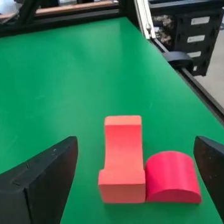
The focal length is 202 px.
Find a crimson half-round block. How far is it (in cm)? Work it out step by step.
Pixel: (171, 178)
Opposite edges: (173, 150), (173, 201)
Apparent size = 201 - 150 = 51 px
Physical size ≈ 3.5 cm
Distance from the camera = focal length × physical size / apparent size = 202 × 3.5 / 51 = 13.9 cm
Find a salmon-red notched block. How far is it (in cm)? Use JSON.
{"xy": [122, 158], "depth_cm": 14.4}
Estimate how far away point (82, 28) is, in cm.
40.4
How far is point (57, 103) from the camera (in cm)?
23.3
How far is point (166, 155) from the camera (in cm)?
14.7
